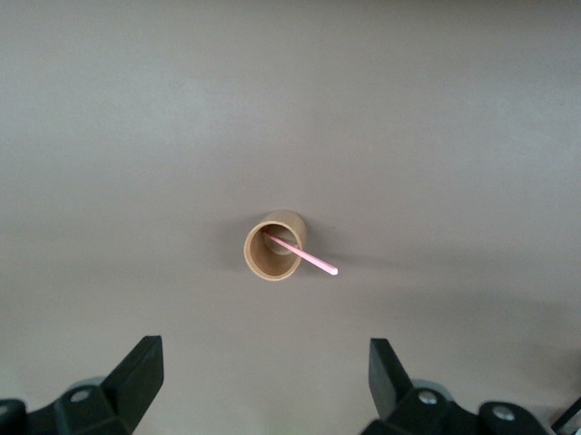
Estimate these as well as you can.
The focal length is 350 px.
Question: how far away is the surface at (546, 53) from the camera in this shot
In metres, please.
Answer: 0.518 metres

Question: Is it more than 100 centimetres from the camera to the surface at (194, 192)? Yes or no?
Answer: no

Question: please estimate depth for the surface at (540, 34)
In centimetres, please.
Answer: 51.4 centimetres

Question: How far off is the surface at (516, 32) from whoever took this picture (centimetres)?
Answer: 51.6 centimetres

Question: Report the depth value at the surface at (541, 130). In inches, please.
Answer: 21.1 inches

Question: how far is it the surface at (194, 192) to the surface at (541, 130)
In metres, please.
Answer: 0.562 metres

